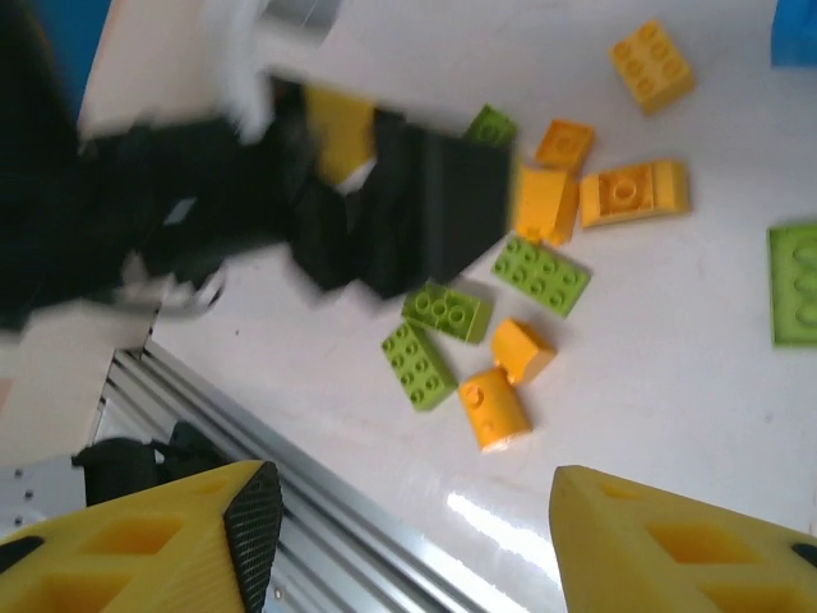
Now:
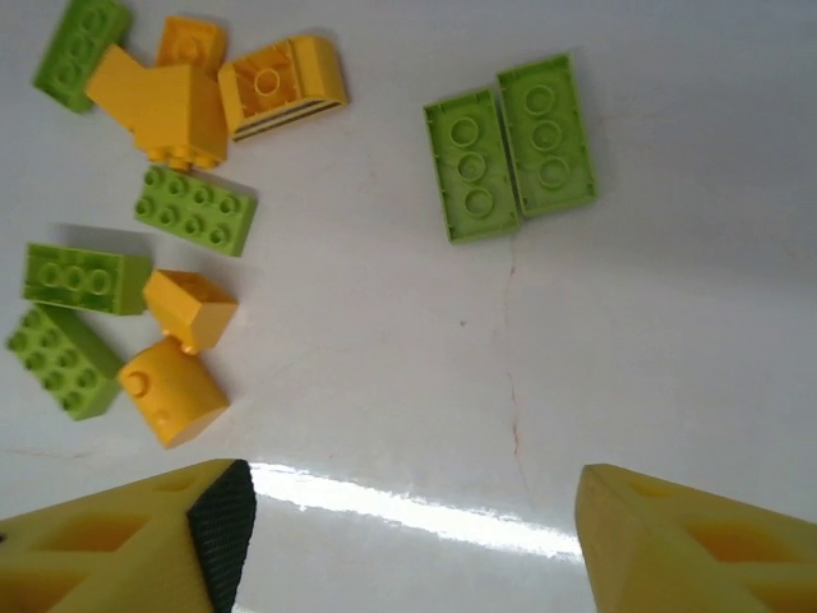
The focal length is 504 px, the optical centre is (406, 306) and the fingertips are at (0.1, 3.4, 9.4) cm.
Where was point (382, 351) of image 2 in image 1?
[681, 422]
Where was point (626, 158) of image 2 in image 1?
out of view
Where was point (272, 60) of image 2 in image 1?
[632, 176]
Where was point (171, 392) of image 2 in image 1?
[496, 409]
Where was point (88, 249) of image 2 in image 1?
[455, 290]
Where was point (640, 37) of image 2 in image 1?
out of view
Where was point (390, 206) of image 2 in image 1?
[714, 303]
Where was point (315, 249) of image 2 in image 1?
[635, 325]
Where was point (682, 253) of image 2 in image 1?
out of view
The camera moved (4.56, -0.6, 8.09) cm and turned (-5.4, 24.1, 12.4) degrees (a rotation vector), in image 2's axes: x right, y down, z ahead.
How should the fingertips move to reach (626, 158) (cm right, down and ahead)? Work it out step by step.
In image 1: out of view, so can't triangulate
Estimated depth ≈ 21.6 cm
Right of the camera = (x - centre x) * depth / focal length = (626 - 406) * 21.6 / 504 = 9.4 cm
Down from the camera = (y - centre y) * depth / focal length = (158 - 306) * 21.6 / 504 = -6.3 cm
From the fingertips = (right, down, depth) - fingertips = (9.4, -6.3, 21.6) - (0.1, 3.4, 9.4) = (9.3, -9.7, 12.2) cm
Is that point where the fingertips would close? no
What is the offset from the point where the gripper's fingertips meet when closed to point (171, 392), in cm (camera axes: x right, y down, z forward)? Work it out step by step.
In image 1: (496, 409)
Lens distortion: small
Without the rotation = (496, 409) rotated by (5.4, -24.1, -12.4) degrees = (297, 362)
Shift in x = 297 - 171 = 126 px
Pixels from centre = 297 - 406 = -109 px
Depth = (focal length * move right - pixels from centre * move ahead) / shift = (504 * 4.56 - (-109) * 8.09) / 126 = (2298.24 - (-881.81)) / 126 = 3180.05 / 126 = 25.2 cm
Right of the camera = (x - centre x) * depth / focal length = (171 - 406) * 25.2 / 504 = -11.8 cm
Down from the camera = (y - centre y) * depth / focal length = (392 - 306) * 25.2 / 504 = 4.3 cm
From the fingertips = (right, down, depth) - fingertips = (-11.8, 4.3, 25.2) - (0.1, 3.4, 9.4) = (-11.9, 0.9, 15.8) cm
Is that point where the fingertips would close? no
